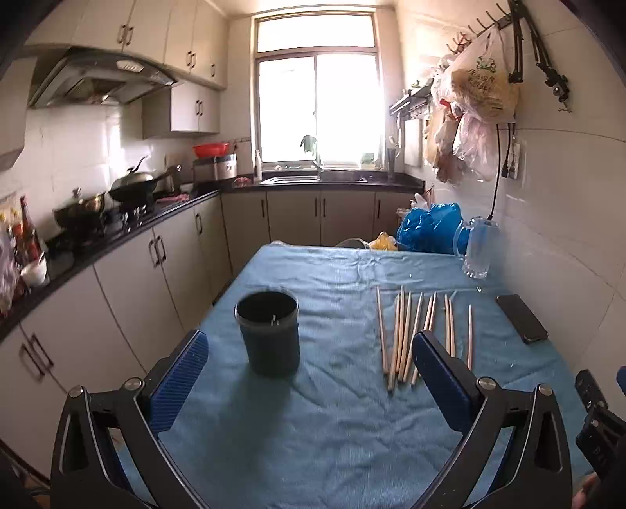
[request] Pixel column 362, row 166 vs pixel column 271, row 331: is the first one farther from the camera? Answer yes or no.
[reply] yes
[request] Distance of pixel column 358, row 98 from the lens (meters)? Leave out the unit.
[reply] 1.74
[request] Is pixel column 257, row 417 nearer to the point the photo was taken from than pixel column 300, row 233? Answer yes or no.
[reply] yes
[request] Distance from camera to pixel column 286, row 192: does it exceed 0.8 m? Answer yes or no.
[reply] yes
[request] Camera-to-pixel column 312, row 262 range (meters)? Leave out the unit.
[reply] 0.63
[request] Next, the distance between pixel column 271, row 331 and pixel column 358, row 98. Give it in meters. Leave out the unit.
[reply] 2.18
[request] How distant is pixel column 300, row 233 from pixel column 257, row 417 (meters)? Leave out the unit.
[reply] 1.49
